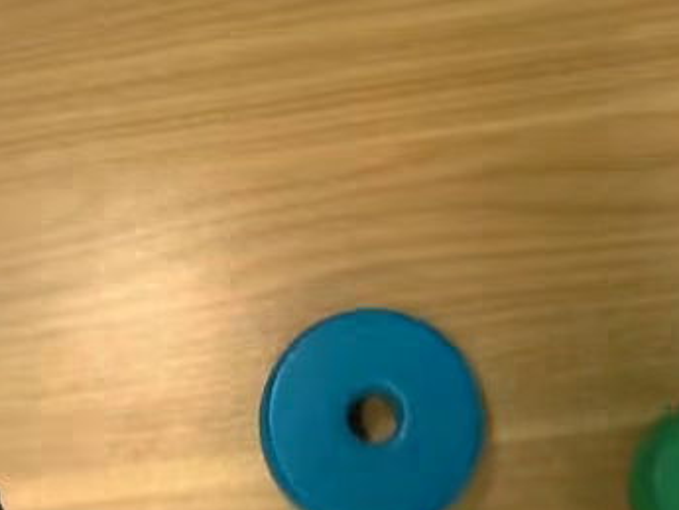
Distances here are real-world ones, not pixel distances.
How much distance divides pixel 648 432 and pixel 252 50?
0.628 feet

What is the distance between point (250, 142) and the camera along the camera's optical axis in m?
0.276

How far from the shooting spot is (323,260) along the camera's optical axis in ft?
0.855

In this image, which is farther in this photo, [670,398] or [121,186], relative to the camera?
[121,186]

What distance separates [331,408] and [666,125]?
15.9 cm

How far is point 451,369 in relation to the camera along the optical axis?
22.8 centimetres

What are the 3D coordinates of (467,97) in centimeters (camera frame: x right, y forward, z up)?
(4.7, 27.9, 5.7)

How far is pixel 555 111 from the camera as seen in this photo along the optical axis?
0.277 m

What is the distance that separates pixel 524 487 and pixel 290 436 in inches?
2.92

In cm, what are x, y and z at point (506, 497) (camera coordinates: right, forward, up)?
(5.1, 23.4, -7.4)

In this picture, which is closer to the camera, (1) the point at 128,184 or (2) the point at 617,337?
(2) the point at 617,337

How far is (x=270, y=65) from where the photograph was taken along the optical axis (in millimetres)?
286

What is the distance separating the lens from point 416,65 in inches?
11.19

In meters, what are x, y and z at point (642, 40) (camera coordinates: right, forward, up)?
(0.114, 0.285, 0.081)

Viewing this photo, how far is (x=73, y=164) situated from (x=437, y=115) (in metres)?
0.131

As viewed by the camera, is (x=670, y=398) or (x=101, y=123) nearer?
(x=670, y=398)

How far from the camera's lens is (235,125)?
0.278 m

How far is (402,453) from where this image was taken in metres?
0.221

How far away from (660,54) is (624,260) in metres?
0.085

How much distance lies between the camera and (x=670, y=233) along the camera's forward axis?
0.260 meters

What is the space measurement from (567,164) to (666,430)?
0.097 m
